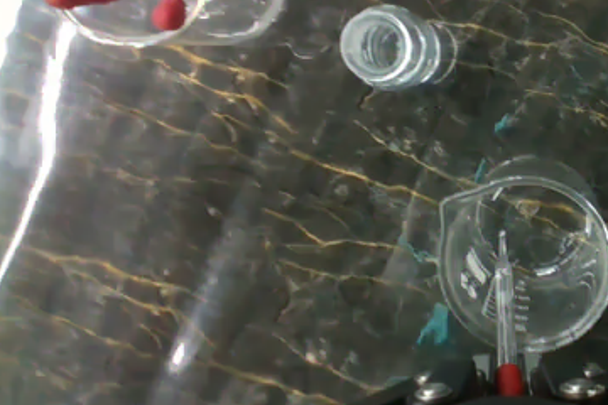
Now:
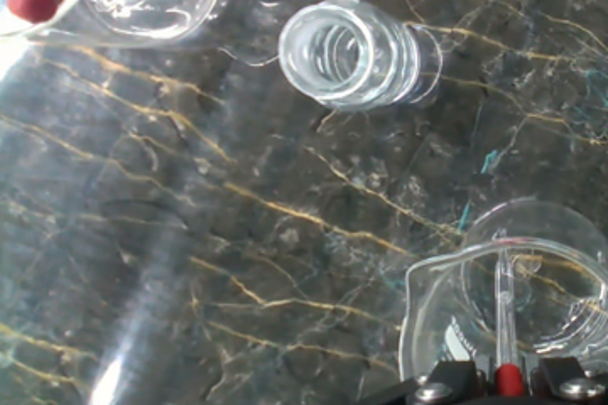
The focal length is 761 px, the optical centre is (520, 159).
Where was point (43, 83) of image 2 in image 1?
[142, 75]
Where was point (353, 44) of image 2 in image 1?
[389, 39]
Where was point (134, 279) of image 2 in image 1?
[218, 227]
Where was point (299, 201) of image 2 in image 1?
[348, 163]
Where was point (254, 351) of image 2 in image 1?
[315, 281]
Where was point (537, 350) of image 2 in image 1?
[537, 273]
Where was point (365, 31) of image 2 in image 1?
[403, 29]
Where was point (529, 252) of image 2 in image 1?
[531, 190]
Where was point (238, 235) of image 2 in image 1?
[301, 190]
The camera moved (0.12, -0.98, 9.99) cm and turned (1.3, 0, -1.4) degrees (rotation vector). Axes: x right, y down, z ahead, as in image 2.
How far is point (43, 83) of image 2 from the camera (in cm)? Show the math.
Same point in image 1: (142, 75)
Lens distortion: small
With the camera's turn undone = (142, 75) rotated by (-1.3, 0, 1.4) degrees = (145, 83)
Parallax in x = 145 - 43 = 102 px
Pixels from centre = 145 - 520 = -375 px
Depth = (focal length * move right - pixels from centre * move ahead) / parallax = (761 * 0.12 - (-375) * 9.99) / 102 = (91.32 - (-3746.25)) / 102 = 3837.57 / 102 = 37.6 cm
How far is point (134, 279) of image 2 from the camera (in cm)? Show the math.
Same point in image 1: (218, 227)
Lens distortion: small
With the camera's turn undone = (218, 227) rotated by (-1.3, 0, 1.4) degrees = (216, 237)
Parallax in x = 216 - 134 = 82 px
Pixels from centre = 216 - 520 = -304 px
Depth = (focal length * move right - pixels from centre * move ahead) / parallax = (761 * 0.12 - (-304) * 9.99) / 82 = (91.32 - (-3036.96)) / 82 = 3128.28 / 82 = 38.1 cm
